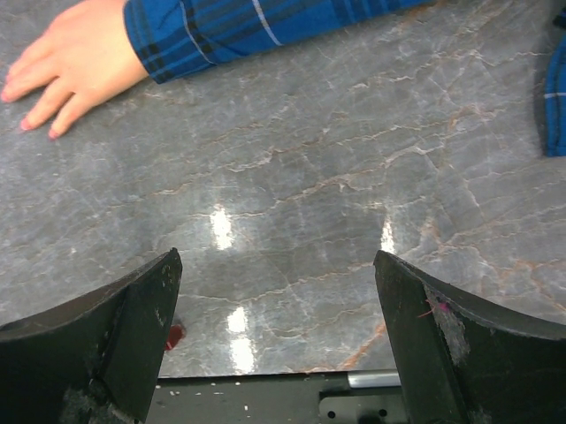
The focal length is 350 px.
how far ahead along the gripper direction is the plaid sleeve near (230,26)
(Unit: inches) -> 6
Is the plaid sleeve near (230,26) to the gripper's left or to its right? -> left
